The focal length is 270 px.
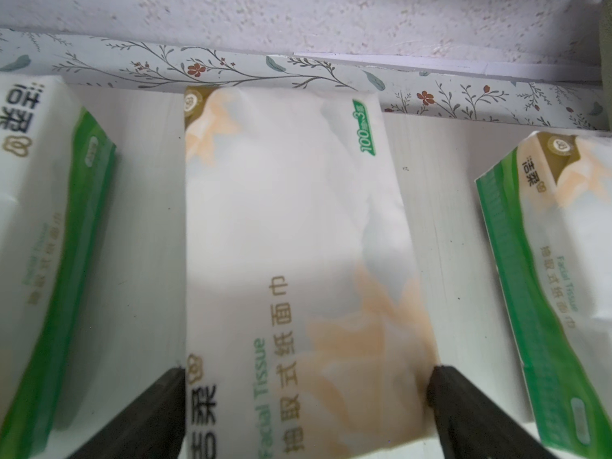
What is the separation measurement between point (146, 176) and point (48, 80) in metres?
0.05

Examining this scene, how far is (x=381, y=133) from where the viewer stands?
0.388 feet

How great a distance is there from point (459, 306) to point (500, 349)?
1.12 inches

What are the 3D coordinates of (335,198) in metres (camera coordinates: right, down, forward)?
(0.011, -0.011, 0.106)

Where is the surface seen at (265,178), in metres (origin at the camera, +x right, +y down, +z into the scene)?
(-0.016, -0.019, 0.106)

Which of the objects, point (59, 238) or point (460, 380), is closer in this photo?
point (460, 380)

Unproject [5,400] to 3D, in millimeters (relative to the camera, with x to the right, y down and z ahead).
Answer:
(-103, 56, 100)

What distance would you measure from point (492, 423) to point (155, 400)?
0.287ft

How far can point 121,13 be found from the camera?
0.28 meters

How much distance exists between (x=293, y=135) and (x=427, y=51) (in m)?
0.28

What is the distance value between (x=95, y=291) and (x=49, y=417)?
4.9 centimetres

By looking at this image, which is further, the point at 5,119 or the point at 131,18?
the point at 131,18

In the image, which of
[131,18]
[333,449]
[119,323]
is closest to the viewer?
[333,449]

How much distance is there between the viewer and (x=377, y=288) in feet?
0.31

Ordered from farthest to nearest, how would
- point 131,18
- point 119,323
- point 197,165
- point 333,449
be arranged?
point 131,18 → point 119,323 → point 197,165 → point 333,449

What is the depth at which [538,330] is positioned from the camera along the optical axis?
12.5 centimetres

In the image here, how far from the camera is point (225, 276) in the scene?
93 millimetres

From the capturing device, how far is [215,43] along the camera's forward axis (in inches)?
11.71

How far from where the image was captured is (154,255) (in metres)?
0.14

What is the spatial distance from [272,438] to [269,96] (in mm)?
117

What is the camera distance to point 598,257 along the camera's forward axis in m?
0.10

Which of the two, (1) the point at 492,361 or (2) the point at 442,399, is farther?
(1) the point at 492,361

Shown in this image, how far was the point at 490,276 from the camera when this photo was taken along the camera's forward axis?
0.15 m
